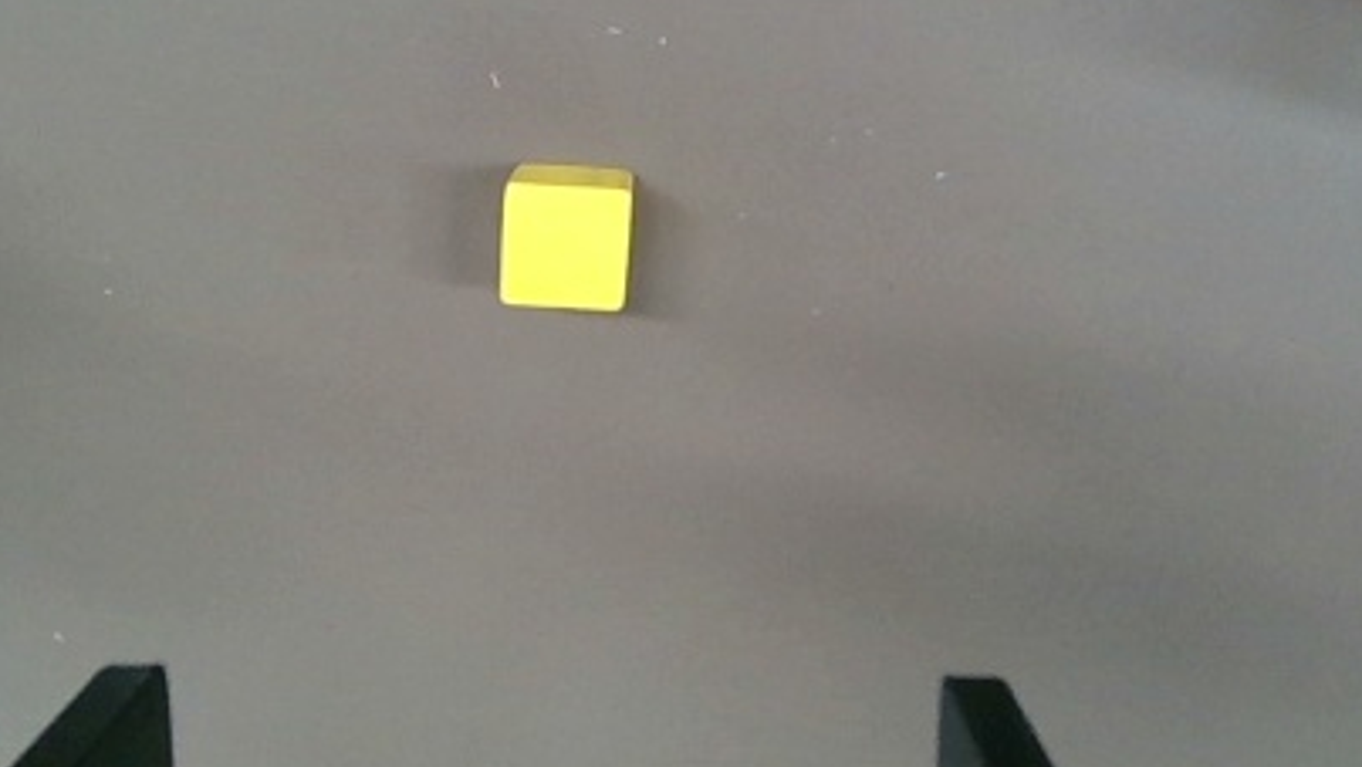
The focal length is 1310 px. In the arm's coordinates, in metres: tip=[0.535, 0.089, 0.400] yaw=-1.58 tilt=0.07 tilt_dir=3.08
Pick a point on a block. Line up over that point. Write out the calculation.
Block: at (569, 238)
Where the gripper would land: (620, 213)
Offset right in the picture ≈ -0.020 m
Offset up in the picture ≈ -0.010 m
Picture right, in the arm's axes = (cos(yaw), sin(yaw)) = (cos(-1.58), sin(-1.58)) = (-0.009, -1.000)
Picture up, in the arm's axes = (-sin(yaw), cos(yaw)) = (1.000, -0.009)
Move = offset right * picture right + offset up * picture up = -0.020 * (-0.009, -1.000) + (-0.010) * (1.000, -0.009) = (-0.010, 0.020) m
Goal = tip + move = (0.535, 0.089) + (-0.010, 0.020) = (0.525, 0.109) m
Distance to move = sqrt((-0.010)^2 + 0.020^2) = 0.022 m
Already lined up (within 0.02 m)? 0.022 >= 0.02, so no
